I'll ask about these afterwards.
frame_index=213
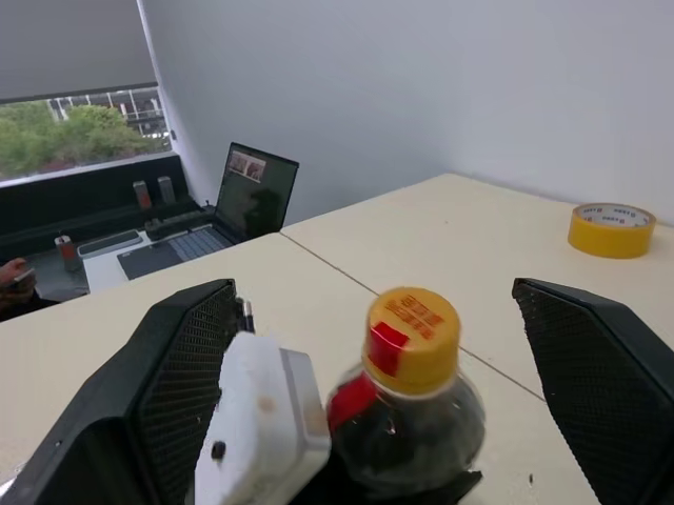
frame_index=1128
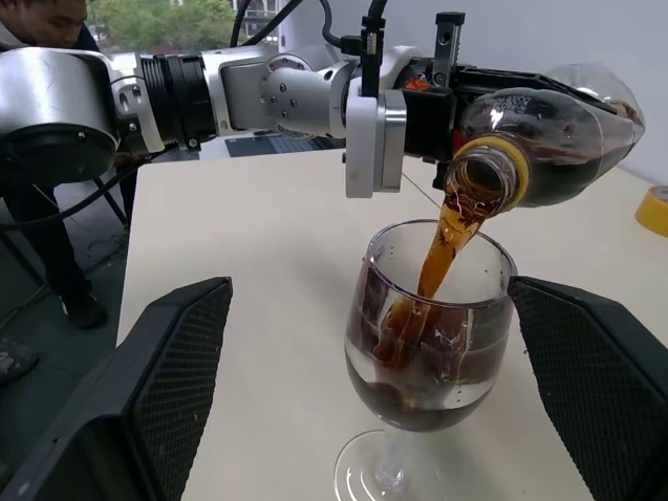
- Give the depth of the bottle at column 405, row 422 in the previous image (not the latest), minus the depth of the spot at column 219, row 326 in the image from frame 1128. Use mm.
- 43mm
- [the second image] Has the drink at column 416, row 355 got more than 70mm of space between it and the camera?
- yes
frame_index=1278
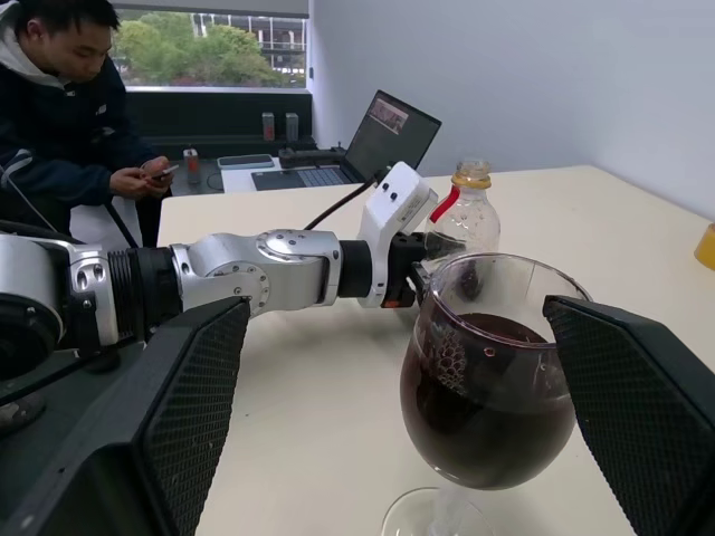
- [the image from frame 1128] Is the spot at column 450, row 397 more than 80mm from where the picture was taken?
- yes
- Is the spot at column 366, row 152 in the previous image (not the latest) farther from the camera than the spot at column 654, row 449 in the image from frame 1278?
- yes
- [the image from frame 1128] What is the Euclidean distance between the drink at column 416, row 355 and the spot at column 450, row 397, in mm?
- 23mm
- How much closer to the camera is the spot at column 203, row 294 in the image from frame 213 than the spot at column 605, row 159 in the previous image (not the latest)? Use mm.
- 84mm
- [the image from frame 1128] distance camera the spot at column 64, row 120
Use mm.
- 233mm
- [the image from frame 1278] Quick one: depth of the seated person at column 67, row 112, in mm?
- 968mm
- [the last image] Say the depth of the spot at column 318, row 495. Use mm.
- 265mm
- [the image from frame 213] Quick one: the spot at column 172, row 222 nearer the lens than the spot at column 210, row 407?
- no
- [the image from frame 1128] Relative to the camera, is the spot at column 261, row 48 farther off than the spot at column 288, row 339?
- no
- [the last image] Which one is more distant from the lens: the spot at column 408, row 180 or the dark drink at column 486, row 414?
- the spot at column 408, row 180
